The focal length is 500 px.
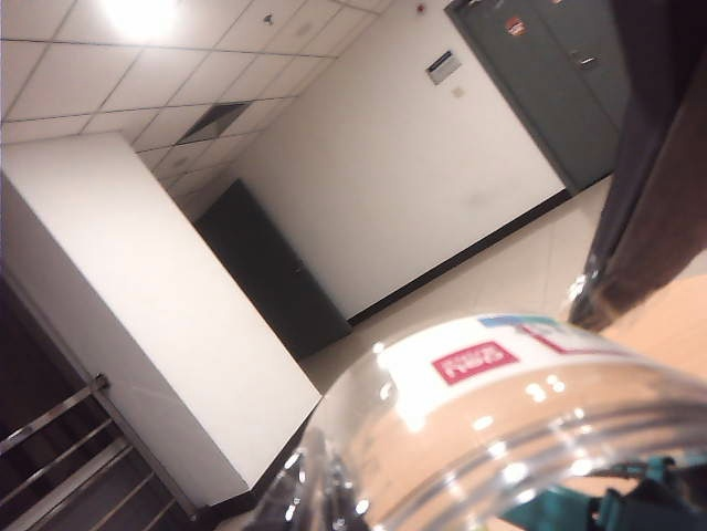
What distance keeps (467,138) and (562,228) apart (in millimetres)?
1331

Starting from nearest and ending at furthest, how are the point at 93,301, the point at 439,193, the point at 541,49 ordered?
the point at 93,301 → the point at 541,49 → the point at 439,193

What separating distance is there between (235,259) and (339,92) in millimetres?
2162

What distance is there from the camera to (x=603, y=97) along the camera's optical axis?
419.7 centimetres

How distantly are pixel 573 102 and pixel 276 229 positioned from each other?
3118mm

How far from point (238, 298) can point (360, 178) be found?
2032 millimetres

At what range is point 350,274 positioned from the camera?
5300 millimetres

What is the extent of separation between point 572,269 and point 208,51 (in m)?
2.71

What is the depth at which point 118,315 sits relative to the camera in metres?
2.89

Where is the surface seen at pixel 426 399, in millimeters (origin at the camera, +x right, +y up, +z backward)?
(12, -24, -91)

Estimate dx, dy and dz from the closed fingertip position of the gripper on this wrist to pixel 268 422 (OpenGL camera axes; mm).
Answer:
(-598, -966, -3157)

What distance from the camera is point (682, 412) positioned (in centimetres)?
8.5

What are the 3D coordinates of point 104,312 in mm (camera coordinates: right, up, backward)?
(-1491, -263, -2908)

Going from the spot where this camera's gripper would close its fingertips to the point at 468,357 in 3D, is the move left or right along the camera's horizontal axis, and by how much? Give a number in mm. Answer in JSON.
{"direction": "right", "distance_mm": 30}

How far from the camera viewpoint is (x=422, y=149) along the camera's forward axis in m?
4.76

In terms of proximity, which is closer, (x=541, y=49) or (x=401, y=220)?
(x=541, y=49)

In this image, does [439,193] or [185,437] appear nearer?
[185,437]

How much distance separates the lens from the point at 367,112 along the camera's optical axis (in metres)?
4.84

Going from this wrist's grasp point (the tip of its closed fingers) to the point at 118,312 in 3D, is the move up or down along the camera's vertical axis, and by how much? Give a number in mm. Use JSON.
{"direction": "down", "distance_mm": 224}

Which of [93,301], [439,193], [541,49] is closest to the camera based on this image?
[93,301]

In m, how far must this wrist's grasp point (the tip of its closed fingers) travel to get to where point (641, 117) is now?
0.10

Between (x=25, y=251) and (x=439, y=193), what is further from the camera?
(x=439, y=193)

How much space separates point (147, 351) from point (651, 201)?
3.11m

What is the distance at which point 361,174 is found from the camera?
500.5cm

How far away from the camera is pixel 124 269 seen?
3.06 meters

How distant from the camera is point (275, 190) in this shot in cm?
533.9

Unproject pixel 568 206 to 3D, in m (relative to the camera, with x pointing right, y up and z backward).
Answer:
(1.741, 0.512, -4.262)
